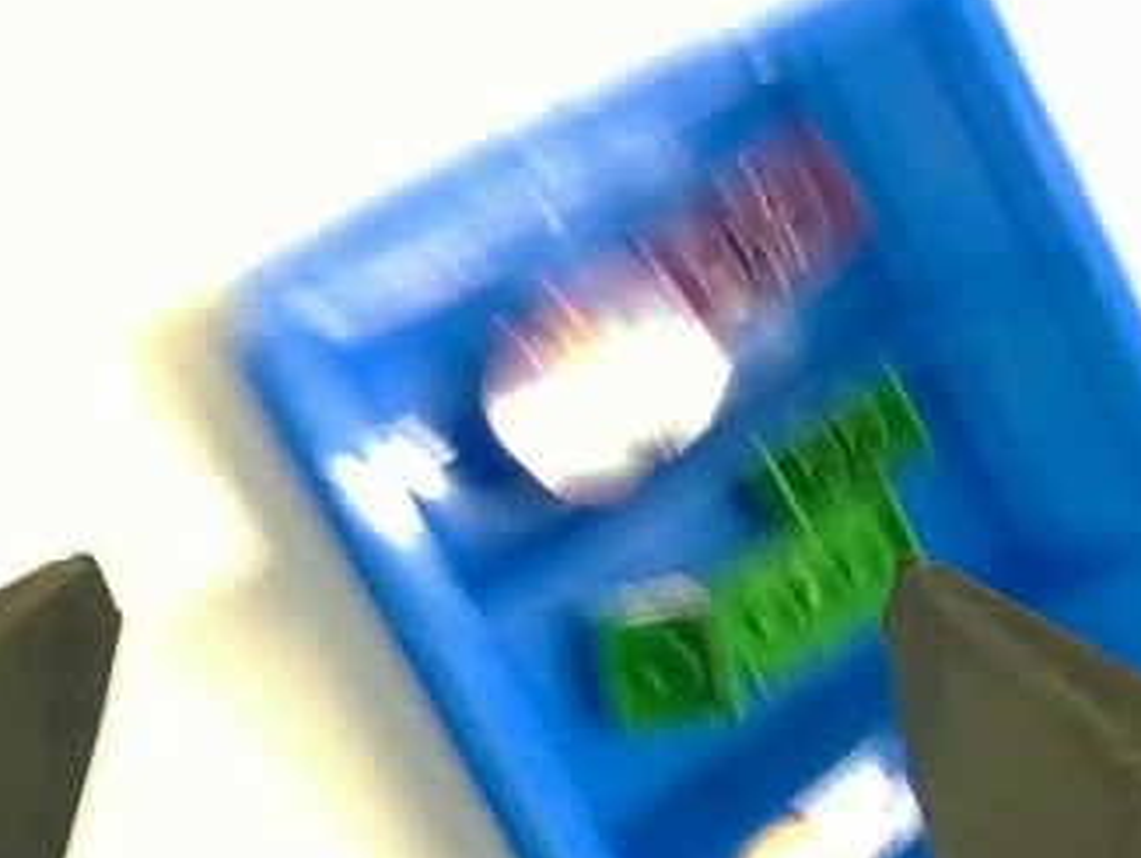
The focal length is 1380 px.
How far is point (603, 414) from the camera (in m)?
0.345
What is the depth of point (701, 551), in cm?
38.4
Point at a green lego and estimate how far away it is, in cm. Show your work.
Location: (663, 649)
Opposite edges: (647, 587), (681, 723)
Size in the image = √((681 − 647)² + (723 − 587)²) = 140 px
True size ≈ 3.7 cm
Distance = focal length × true size ÷ size in the image = 1380 × 3.7 ÷ 140 = 36.5 cm
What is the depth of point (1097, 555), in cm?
38.8
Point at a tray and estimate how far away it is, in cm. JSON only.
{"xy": [1069, 481], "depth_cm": 38.4}
